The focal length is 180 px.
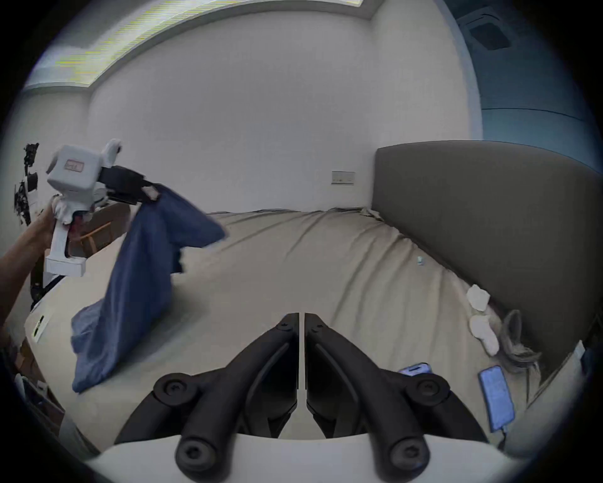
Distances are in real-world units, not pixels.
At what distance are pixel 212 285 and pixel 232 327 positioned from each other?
197 mm

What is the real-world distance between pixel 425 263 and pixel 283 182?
105.2 centimetres

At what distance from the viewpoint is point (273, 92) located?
97.1cm

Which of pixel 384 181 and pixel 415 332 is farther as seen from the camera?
pixel 384 181

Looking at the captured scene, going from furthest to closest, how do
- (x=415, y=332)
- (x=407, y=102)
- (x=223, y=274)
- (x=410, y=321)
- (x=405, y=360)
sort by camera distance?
(x=407, y=102) > (x=223, y=274) > (x=410, y=321) > (x=415, y=332) > (x=405, y=360)

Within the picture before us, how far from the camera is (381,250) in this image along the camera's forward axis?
70.9cm

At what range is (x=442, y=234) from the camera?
58.7 cm

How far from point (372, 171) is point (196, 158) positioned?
54.14 inches

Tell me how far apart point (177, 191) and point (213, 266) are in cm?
106.4

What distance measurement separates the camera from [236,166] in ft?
3.904

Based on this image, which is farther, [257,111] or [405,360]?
[257,111]

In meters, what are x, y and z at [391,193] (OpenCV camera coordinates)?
(0.565, -0.301, 1.006)

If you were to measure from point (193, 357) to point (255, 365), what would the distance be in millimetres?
353

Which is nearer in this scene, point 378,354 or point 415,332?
point 378,354

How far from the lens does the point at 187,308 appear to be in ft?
1.333

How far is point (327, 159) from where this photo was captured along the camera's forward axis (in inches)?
47.37

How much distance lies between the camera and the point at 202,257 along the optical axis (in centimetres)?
66.4

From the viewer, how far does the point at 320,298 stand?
465 mm

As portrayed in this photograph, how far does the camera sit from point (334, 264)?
2.041ft

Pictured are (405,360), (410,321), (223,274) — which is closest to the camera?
(405,360)

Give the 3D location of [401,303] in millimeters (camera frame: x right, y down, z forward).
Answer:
(276, 169, 426)

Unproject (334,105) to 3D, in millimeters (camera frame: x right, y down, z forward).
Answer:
(238, -980, 1027)

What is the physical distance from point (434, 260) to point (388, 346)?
51.2 cm
